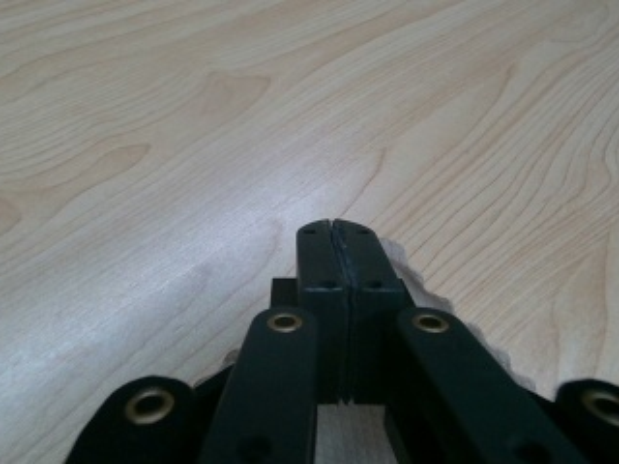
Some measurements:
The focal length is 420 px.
What's the distance from my viewpoint to the spot at (120, 298), in cm? Round it.
Roughly 14 cm.
Depth of the spot at (58, 337) from the viewer, in cm? Round it.
Roughly 13 cm.
Tell me how far into the scene the spot at (57, 432) sits, measured from the camera. Measure in cm. Round it.
Roughly 12 cm.
Compute the depth of the spot at (240, 167) in camera coordinates. Measure in cm. Round it.
Roughly 17 cm.
Let me know the depth of the spot at (569, 319). Measure in cm. Round it.
Roughly 18 cm.
How far from the camera would you say the spot at (29, 292) is, in cm? Round it.
Roughly 13 cm.
